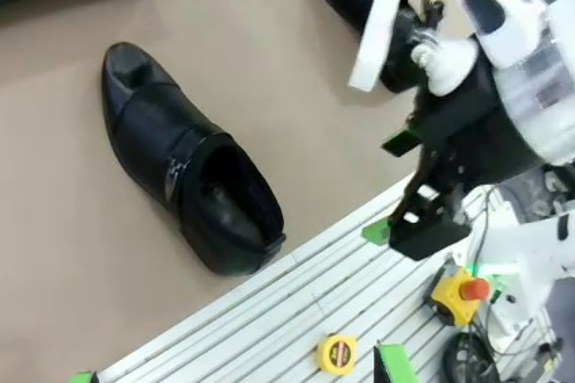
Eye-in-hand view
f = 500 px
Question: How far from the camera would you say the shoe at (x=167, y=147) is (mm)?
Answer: Somewhere near 450 millimeters.

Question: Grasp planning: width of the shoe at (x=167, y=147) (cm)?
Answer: Looks like 9.6 centimeters.

